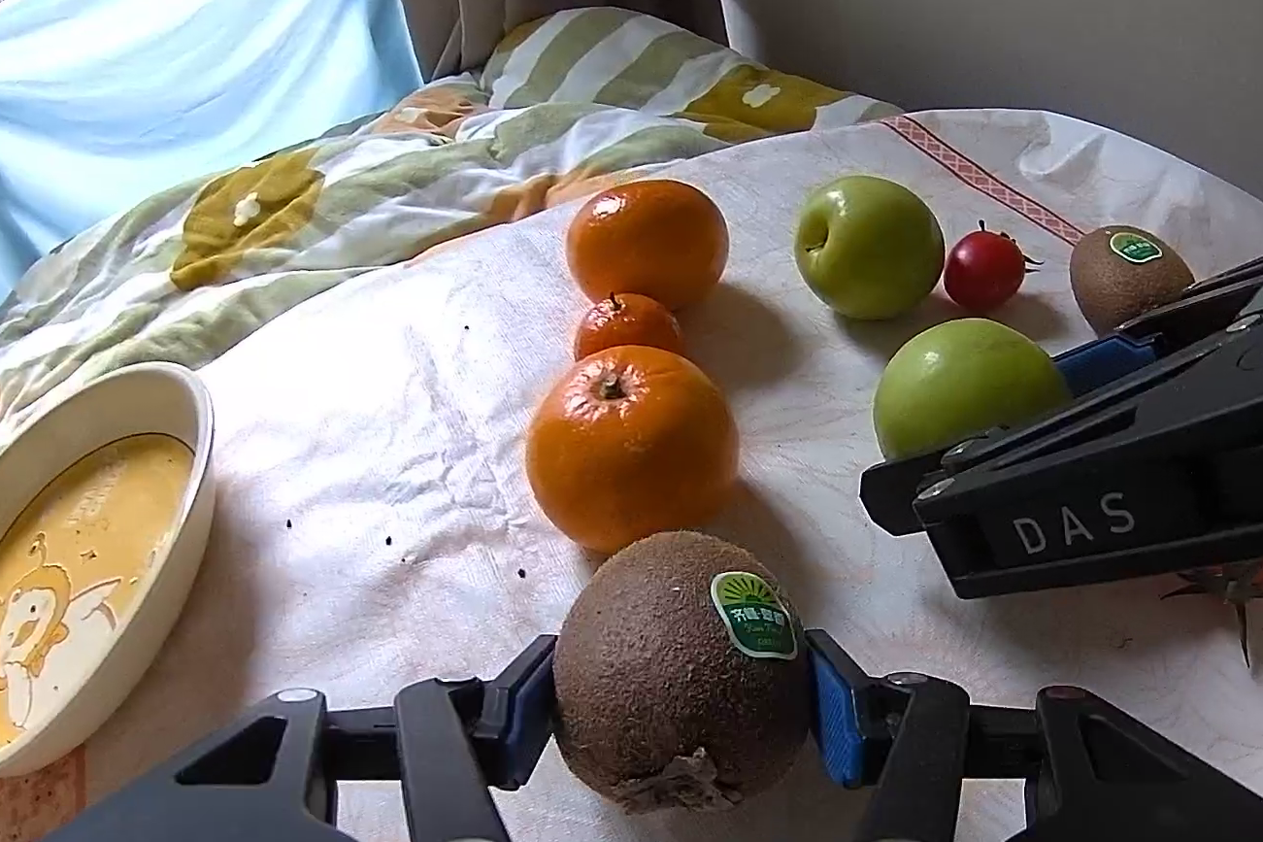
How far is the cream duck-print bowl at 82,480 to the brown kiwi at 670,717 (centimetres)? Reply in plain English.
From the cream duck-print bowl at 82,480 to the brown kiwi at 670,717 it is 30.9 cm.
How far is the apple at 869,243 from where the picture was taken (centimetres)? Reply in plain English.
The distance between the camera and the apple at 869,243 comes out to 23.3 cm.
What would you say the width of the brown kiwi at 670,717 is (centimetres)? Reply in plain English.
The estimated width of the brown kiwi at 670,717 is 4.5 cm.
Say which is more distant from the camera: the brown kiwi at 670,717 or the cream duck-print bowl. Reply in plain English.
For the brown kiwi at 670,717 versus the cream duck-print bowl, the deeper object is the cream duck-print bowl.
